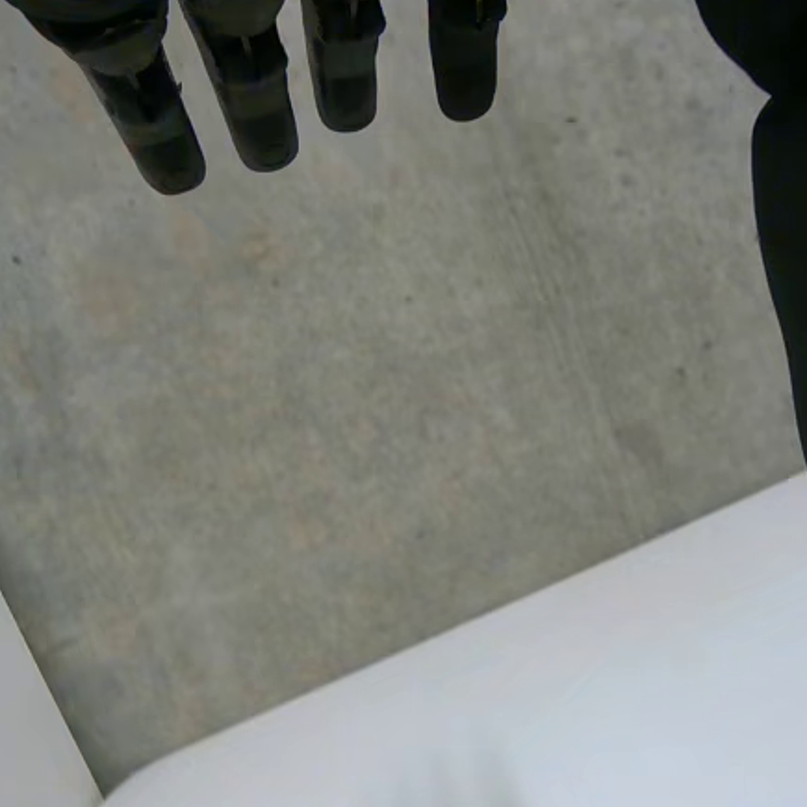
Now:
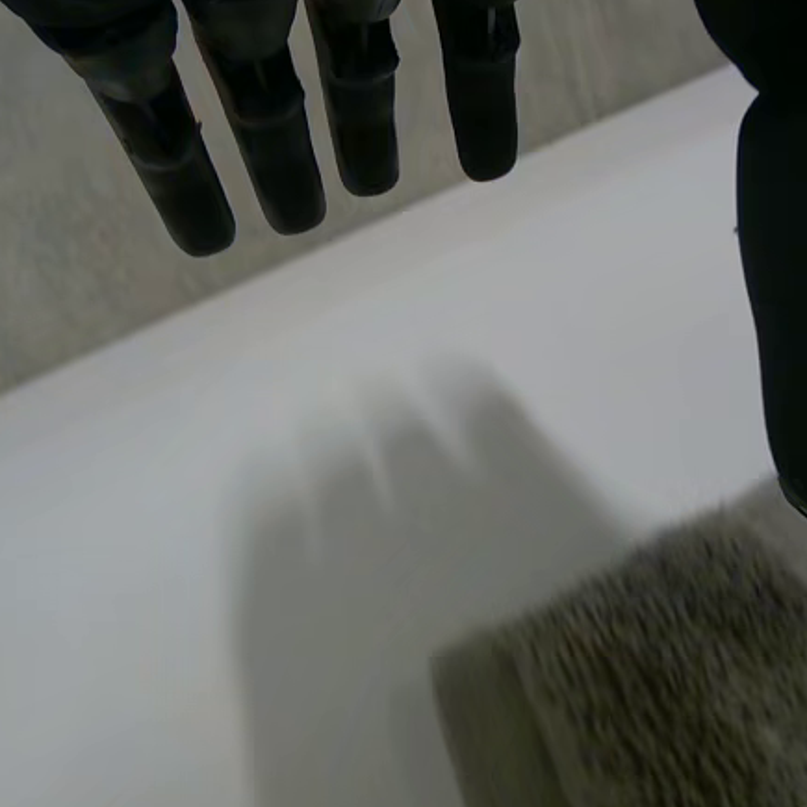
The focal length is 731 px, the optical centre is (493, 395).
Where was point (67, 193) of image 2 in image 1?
[263, 603]
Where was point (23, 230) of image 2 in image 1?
[231, 628]
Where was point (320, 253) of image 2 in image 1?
[429, 646]
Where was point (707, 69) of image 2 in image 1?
[732, 500]
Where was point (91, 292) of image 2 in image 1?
[267, 669]
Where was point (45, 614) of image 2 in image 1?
out of view
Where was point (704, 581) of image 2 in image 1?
out of view
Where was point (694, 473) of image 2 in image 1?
out of view
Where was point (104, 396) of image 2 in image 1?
[272, 778]
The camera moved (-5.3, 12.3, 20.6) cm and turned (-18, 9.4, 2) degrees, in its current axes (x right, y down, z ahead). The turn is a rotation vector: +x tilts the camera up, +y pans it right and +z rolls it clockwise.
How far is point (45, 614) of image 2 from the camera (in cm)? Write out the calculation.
In image 1: out of view, so can't triangulate
Estimated depth ≈ 20.9 cm
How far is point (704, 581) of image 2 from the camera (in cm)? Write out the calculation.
In image 1: out of view, so can't triangulate
Estimated depth ≈ 12.4 cm
